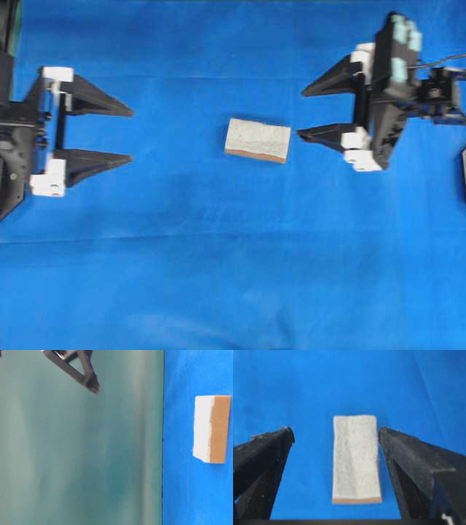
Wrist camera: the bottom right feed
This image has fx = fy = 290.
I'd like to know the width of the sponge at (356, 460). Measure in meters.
0.053 meters
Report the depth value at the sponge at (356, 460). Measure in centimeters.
34.8 centimeters
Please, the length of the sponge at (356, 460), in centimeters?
10.8 centimeters
